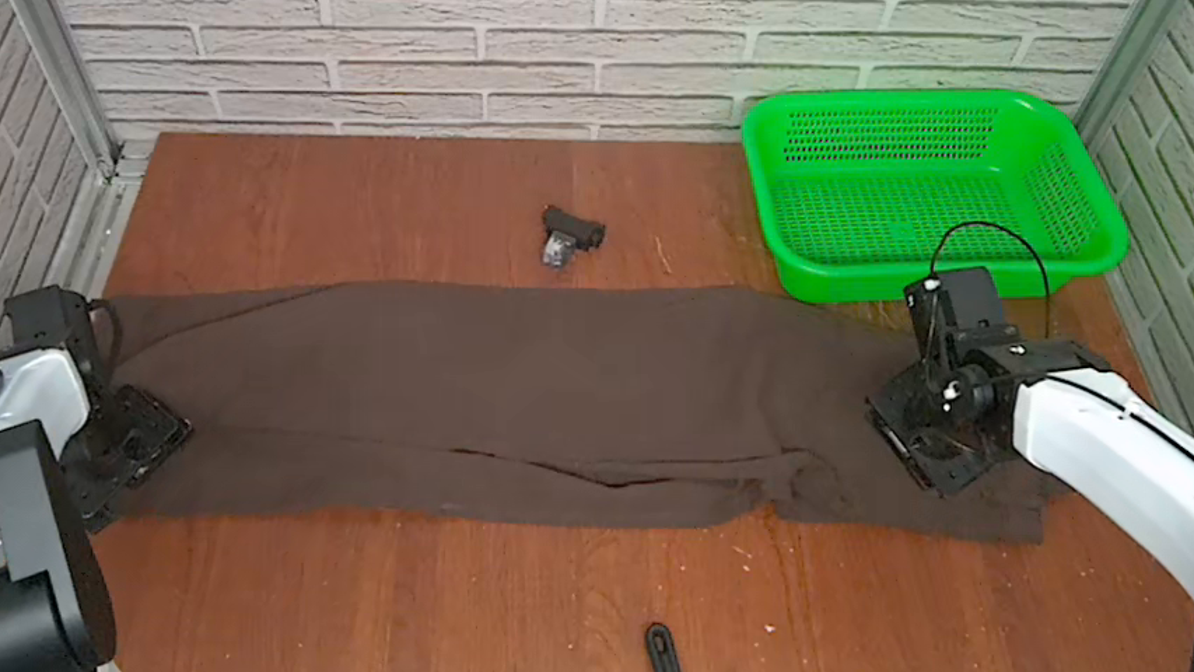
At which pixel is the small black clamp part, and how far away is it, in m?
(563, 234), 1.138 m
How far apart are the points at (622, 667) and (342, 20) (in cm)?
73.8
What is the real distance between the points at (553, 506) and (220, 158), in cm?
61.2
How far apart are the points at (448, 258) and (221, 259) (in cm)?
25.5
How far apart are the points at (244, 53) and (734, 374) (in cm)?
66.1
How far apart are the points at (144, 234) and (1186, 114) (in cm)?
115.2
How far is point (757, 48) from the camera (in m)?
1.18
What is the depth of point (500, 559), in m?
0.92
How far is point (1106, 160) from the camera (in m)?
1.24
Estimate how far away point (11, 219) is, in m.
1.08
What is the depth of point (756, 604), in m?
0.89
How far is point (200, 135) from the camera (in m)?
1.26
